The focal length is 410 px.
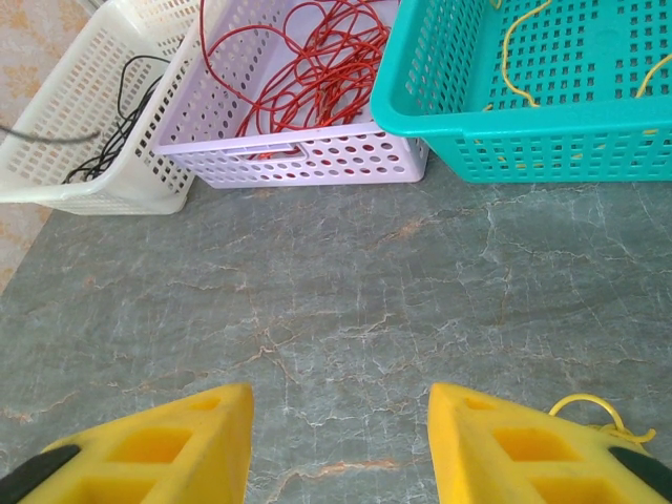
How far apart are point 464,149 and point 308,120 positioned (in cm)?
20.4

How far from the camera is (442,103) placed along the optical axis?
30.6 cm

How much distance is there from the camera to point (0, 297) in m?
0.535

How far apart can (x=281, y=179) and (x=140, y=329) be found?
202 mm

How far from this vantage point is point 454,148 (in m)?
0.261

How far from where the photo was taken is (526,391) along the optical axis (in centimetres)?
24.0

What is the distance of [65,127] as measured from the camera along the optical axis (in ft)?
1.751

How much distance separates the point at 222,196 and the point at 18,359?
0.299 m

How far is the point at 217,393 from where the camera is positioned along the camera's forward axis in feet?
0.276

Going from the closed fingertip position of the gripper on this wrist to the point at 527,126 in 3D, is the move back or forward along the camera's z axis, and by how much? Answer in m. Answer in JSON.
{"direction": "forward", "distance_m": 0.106}

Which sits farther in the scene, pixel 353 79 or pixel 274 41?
pixel 274 41

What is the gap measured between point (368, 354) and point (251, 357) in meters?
0.100

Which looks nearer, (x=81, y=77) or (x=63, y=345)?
(x=63, y=345)

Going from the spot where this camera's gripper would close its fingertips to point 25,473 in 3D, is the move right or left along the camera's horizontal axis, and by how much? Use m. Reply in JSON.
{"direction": "left", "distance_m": 0.045}

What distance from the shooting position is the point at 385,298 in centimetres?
30.5

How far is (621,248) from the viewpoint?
25.4cm

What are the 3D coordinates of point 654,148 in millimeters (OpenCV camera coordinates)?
(170, -54, 220)

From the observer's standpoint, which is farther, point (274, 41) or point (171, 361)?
point (274, 41)

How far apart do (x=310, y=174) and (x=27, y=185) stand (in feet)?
1.238

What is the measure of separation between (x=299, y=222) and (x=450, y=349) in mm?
177

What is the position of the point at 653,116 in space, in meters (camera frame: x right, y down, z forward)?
(0.135, -0.057, 0.175)

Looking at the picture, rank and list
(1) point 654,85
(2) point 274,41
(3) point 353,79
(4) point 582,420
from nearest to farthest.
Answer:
(4) point 582,420 < (1) point 654,85 < (3) point 353,79 < (2) point 274,41

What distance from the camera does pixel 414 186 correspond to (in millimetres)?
341

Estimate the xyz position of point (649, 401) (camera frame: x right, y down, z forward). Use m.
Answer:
(0.163, 0.081, 0.215)

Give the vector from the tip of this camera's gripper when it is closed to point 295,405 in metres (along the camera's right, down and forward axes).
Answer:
(-0.033, 0.078, 0.203)

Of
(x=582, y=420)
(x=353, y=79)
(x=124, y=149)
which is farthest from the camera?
(x=353, y=79)

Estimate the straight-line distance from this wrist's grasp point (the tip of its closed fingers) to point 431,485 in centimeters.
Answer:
18.6
